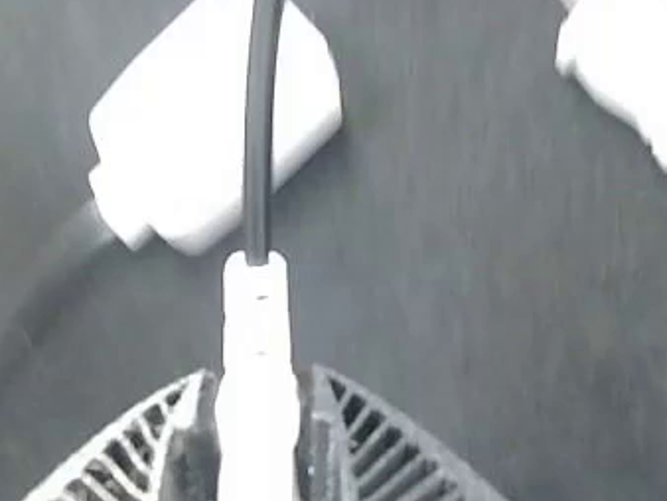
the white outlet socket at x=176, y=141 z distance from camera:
19.9cm.
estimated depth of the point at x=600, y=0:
21.5cm.
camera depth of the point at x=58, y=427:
20.2cm.
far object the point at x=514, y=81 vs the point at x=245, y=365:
The point at x=514, y=81.
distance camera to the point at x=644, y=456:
18.0cm.
